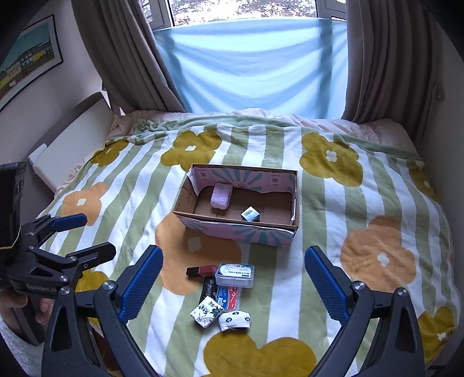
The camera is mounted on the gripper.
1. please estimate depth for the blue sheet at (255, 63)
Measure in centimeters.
79.9 centimeters from the camera.
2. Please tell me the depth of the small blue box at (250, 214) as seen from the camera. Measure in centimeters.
48.5 centimeters from the camera.
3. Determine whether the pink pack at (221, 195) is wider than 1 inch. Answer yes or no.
Yes
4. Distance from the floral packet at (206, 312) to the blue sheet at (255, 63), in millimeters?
Approximately 1134 millimeters.
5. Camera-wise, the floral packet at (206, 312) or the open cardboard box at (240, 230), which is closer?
The floral packet is closer to the camera.
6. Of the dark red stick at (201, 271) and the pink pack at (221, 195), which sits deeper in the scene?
The pink pack, it's more distant.
